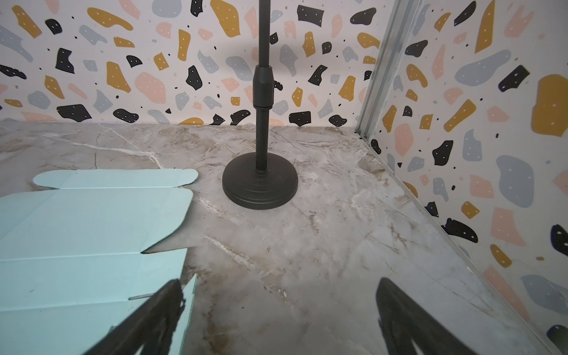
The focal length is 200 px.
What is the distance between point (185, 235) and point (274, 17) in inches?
15.55

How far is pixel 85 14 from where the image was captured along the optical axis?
1.142 feet

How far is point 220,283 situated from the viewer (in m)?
0.19

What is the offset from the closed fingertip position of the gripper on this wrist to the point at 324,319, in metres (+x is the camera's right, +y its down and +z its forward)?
(0.041, 0.067, 0.079)

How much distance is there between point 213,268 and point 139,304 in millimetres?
62

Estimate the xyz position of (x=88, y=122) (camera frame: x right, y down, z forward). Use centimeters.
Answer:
(-38.8, -10.0, 40.6)

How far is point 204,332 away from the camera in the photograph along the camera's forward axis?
0.515 ft

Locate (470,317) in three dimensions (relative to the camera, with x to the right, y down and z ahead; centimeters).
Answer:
(17.8, 12.4, 18.5)

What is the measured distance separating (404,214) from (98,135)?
53.3cm

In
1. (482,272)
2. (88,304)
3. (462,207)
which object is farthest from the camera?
(462,207)

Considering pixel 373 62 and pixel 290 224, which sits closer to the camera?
pixel 290 224

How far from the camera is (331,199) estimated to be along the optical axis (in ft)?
0.95

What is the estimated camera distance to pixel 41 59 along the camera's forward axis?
1.222ft

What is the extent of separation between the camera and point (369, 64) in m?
0.45

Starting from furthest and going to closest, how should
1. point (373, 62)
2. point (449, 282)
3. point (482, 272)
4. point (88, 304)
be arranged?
point (373, 62), point (482, 272), point (449, 282), point (88, 304)

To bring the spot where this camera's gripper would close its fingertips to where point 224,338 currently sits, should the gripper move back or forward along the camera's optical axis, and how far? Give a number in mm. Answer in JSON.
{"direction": "forward", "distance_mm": 61}

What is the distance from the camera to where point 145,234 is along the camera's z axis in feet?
0.70

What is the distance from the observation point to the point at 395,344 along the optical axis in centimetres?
8.1

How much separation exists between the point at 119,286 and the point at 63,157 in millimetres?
271

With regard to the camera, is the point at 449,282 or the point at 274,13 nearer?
the point at 449,282

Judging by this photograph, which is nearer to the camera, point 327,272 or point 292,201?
point 327,272

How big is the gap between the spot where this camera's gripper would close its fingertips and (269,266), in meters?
0.12

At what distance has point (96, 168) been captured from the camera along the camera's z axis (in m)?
0.30

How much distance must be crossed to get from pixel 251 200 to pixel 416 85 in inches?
14.97

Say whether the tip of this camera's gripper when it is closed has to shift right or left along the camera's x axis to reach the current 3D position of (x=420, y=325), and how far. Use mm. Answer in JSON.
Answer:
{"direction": "right", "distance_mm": 48}

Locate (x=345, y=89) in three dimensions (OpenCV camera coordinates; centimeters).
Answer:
(15.8, -19.1, 47.6)

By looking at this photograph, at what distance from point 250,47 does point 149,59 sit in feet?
0.66
